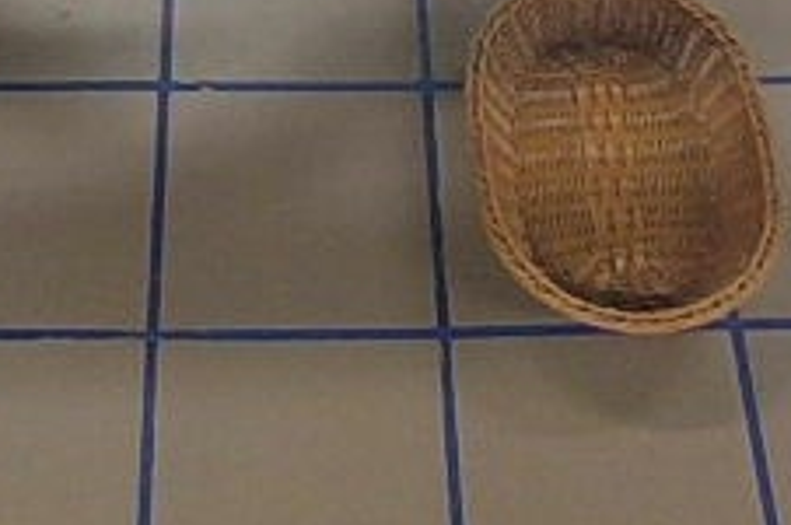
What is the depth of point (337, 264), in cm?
109.2
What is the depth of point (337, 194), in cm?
112.4
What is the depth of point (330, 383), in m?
1.039
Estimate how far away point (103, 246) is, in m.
1.105
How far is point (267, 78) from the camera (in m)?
1.182
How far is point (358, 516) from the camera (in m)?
0.986
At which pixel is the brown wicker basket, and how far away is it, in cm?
(628, 148), 111.9 cm
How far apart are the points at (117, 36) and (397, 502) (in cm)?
49.8
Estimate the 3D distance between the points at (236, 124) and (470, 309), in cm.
26.7
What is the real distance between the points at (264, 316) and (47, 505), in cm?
22.6
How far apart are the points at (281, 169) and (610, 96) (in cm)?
29.9
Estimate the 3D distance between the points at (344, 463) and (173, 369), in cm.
15.8
